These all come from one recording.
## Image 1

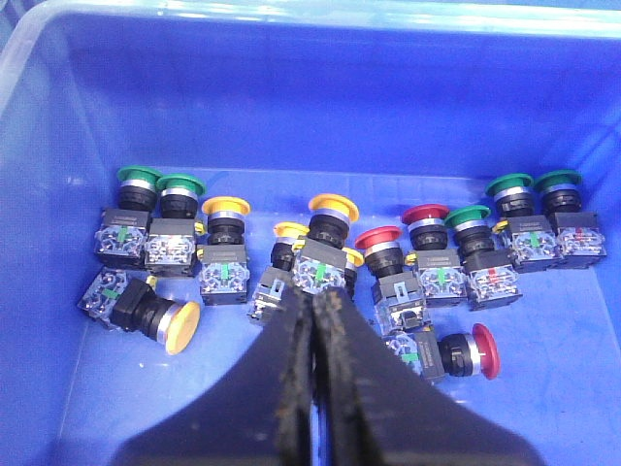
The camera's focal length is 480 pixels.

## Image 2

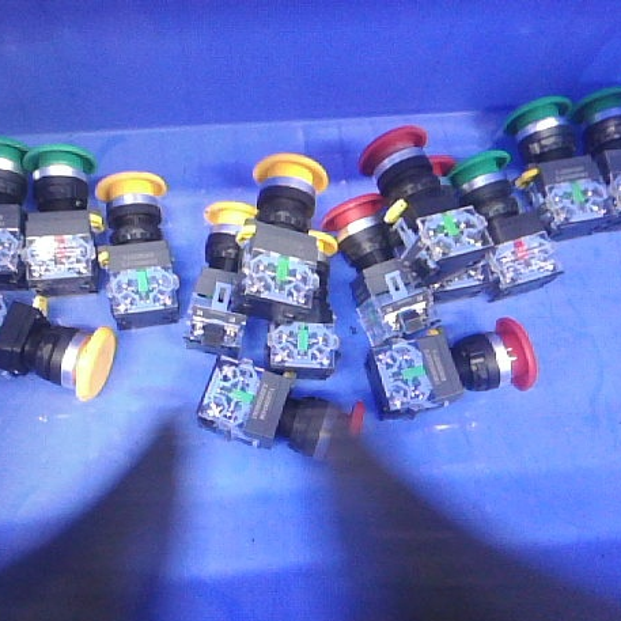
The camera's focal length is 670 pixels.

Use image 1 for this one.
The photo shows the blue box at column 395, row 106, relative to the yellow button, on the right.
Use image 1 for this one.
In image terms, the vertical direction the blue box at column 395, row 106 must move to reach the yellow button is down.
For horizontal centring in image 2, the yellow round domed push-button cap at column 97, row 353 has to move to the right.
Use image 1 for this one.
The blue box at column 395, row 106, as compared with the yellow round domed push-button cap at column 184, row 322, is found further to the right in the image.
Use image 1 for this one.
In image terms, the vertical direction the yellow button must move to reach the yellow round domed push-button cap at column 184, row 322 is down.
